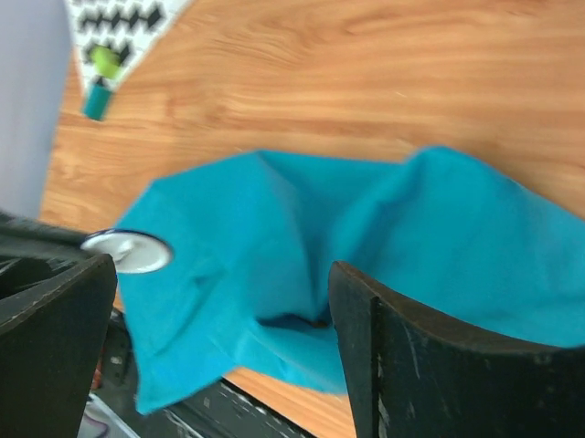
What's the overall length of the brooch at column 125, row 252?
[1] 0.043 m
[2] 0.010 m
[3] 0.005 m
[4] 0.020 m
[1] 0.043 m

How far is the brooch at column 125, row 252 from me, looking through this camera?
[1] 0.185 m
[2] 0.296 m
[1] 0.185 m

